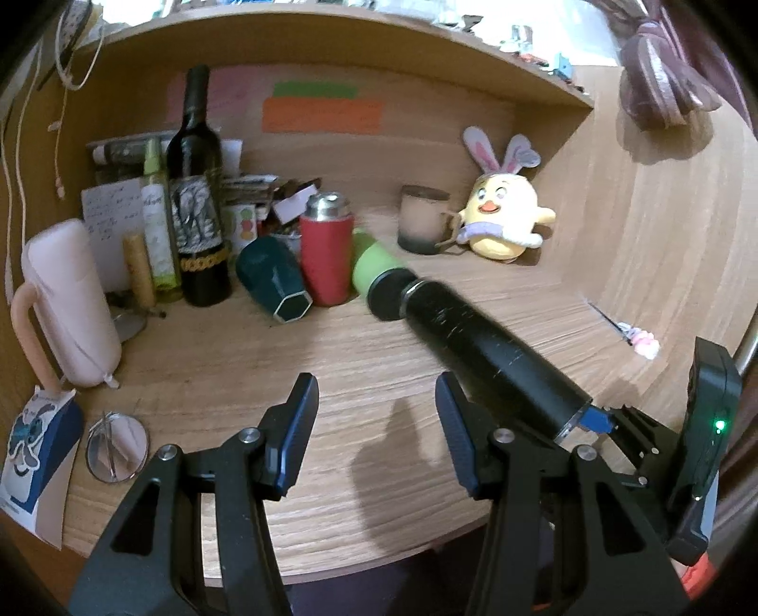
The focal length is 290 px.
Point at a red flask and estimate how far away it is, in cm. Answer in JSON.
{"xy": [326, 251], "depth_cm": 31.4}
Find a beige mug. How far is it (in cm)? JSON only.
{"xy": [422, 225], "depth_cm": 50.1}
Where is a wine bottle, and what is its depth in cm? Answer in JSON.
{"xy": [197, 199], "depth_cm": 25.7}
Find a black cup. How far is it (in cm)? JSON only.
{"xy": [488, 351], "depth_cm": 21.2}
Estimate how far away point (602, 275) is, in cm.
40.3
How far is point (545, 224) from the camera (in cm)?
51.6
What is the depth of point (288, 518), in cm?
13.8
